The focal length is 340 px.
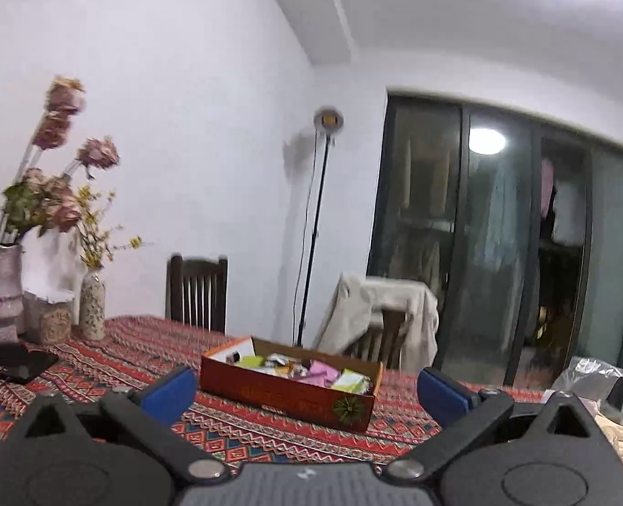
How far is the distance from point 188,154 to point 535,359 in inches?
128.36

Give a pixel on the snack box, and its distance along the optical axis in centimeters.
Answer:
(288, 386), 54.2 centimeters

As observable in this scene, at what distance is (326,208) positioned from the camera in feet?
7.559

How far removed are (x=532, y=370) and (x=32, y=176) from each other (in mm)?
3645

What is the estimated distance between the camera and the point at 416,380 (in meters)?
0.812

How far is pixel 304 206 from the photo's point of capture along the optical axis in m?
2.341

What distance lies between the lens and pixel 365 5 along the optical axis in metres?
1.871

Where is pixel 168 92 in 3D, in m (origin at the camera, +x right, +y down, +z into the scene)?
(-0.513, -0.601, 1.066)

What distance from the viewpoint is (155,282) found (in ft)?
3.774

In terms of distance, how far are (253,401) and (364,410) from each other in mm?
198

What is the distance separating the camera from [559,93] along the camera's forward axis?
186.9 cm

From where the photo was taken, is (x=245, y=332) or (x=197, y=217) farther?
(x=245, y=332)

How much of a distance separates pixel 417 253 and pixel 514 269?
0.893m

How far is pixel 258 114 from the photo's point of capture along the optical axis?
1.753 metres

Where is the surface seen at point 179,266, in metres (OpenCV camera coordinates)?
(-0.494, 0.044, 1.209)

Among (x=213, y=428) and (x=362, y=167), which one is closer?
(x=213, y=428)

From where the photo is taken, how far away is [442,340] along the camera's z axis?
7.340ft

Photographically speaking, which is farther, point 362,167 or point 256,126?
point 362,167
